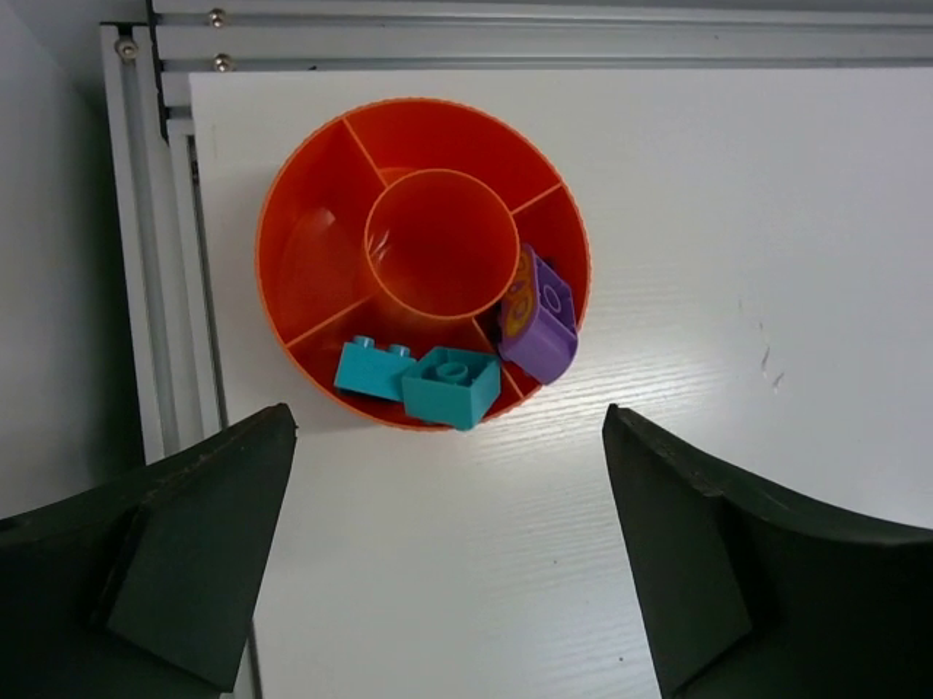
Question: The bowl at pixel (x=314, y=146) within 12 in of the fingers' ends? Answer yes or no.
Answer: Yes.

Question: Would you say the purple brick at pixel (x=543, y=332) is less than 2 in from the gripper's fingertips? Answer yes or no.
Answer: No.

